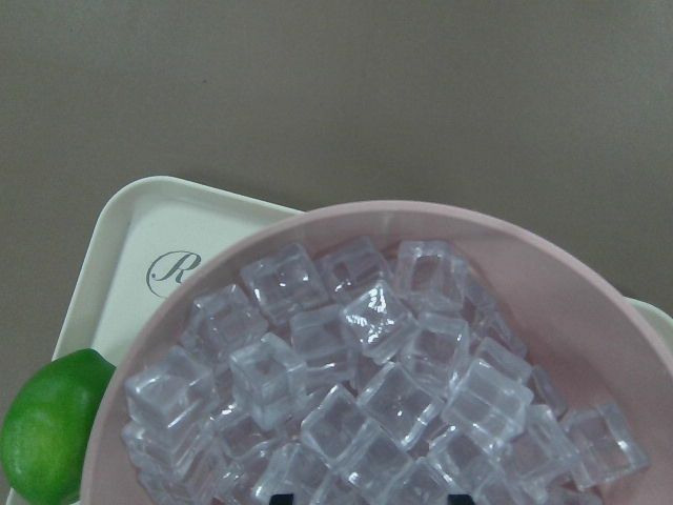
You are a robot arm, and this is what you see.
Q1. will need to grip the ice near (376, 318), how wide is it
Measure in centimeters. Format: JSON
A1. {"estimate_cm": 2.2}

Q2. Looking at this photo, what's the depth of the ice near (376, 318) in centimeters? Format: JSON
A2. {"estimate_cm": 18.7}

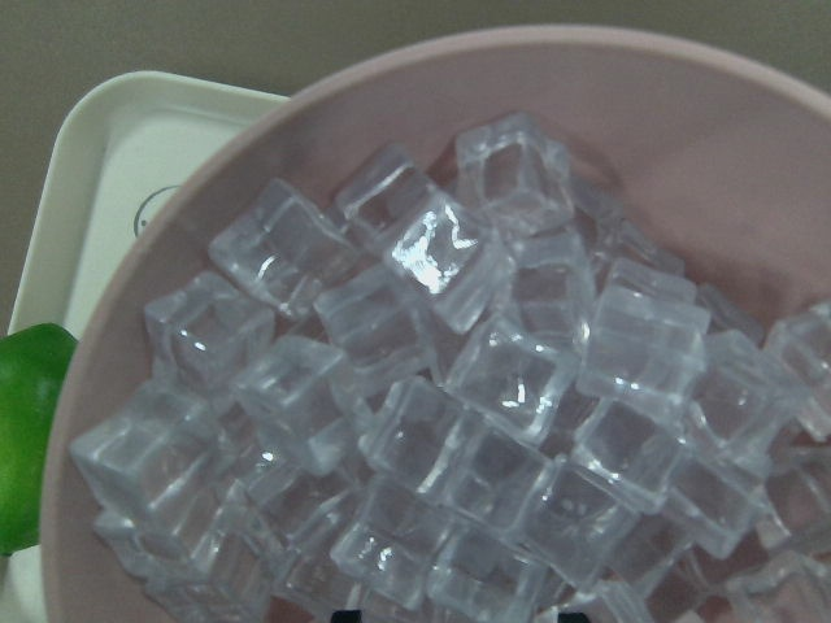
Q3. Looking at this photo, what's the depth of the ice near (281, 252) in centimeters? Format: JSON
A3. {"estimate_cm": 14.3}

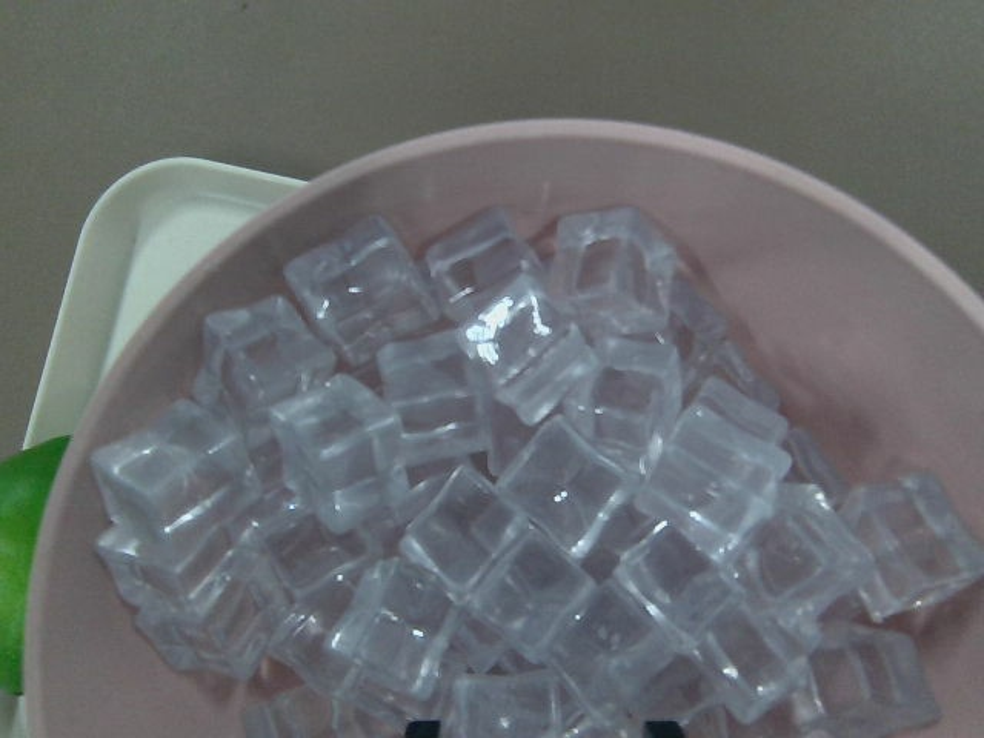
Q4. Looking at this photo, what's the depth of the ice near (360, 291) in centimeters? Format: JSON
A4. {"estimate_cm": 15.6}

